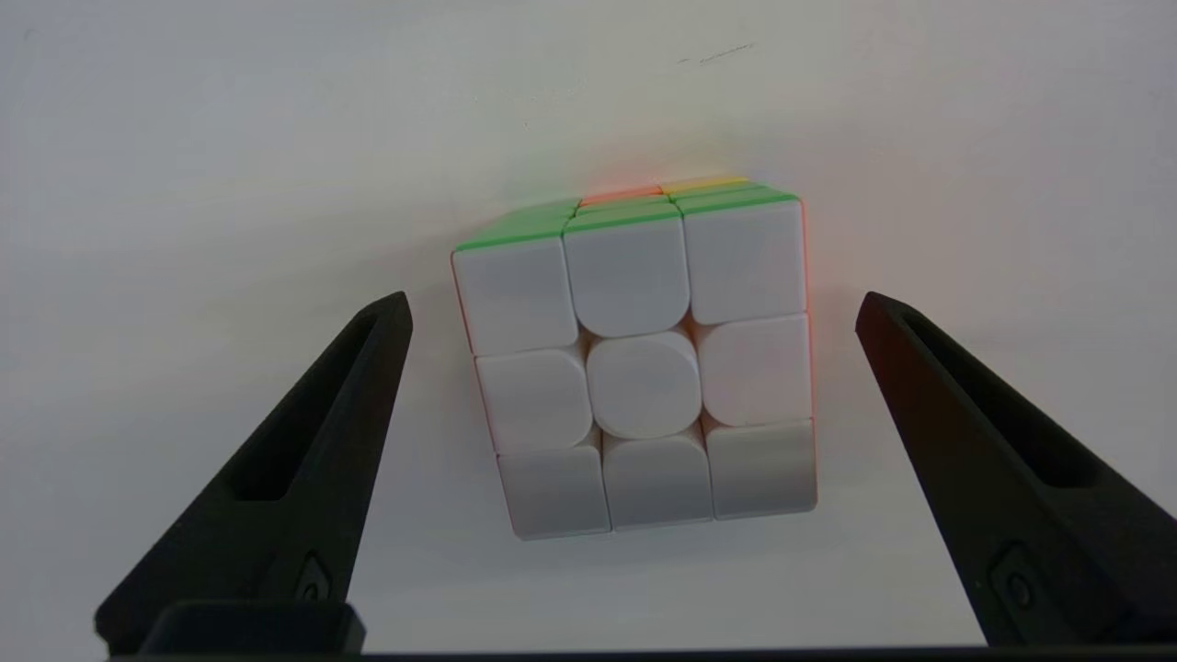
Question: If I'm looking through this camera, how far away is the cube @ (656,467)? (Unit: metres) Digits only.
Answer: 0.105

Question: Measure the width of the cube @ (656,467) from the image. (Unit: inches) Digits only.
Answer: 0.7

